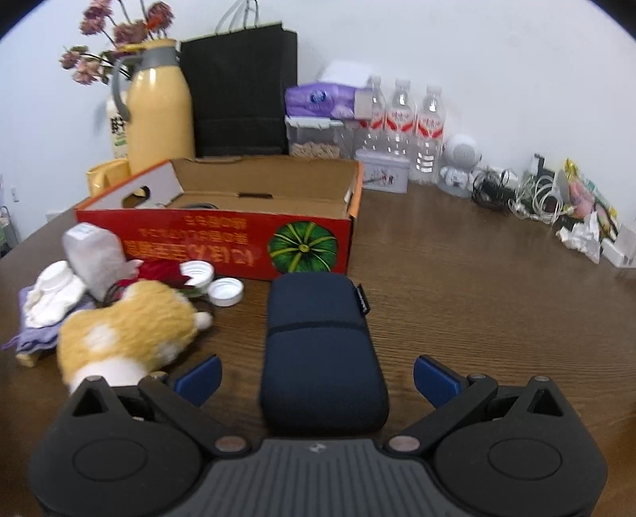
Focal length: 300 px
Do you see an open red box anywhere? Reply YES or NO.
Answer:
YES.
Is the dark blue pouch further away from the camera than the spot at pixel [385, 200]? Reply YES or NO.
Answer:
NO.
Report the depth value at the spot at pixel [129, 125]. Give it in inches. Leave out the unit.
Answer:
15.6
Quick one: depth of the spot at pixel [161, 417], in inches? Leave out the unit.
Answer:
2.7
Locate a red flower and estimate the distance from the camera (inches).
Answer:
[163, 273], 7.8 inches
